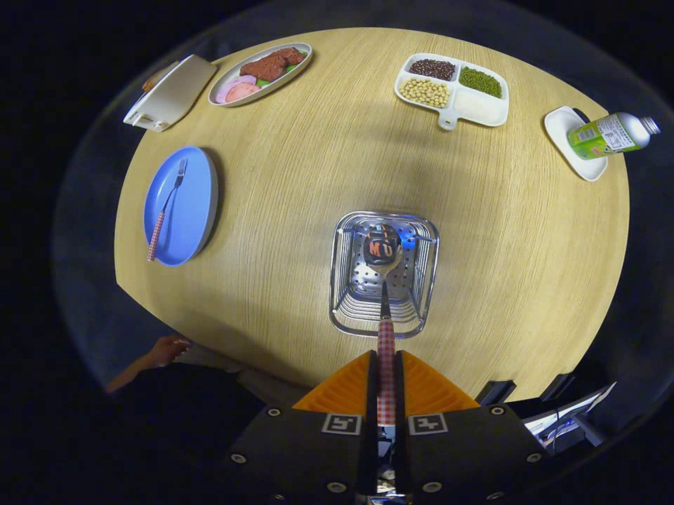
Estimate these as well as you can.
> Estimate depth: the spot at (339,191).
Approx. 26.9 cm
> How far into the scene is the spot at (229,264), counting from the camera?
Approx. 31.8 cm
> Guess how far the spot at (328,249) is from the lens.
Approx. 28.2 cm
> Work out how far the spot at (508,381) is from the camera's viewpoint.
Approx. 23.9 cm
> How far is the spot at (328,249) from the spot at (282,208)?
Approx. 8.6 cm
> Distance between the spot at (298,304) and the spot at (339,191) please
Approx. 17.3 cm
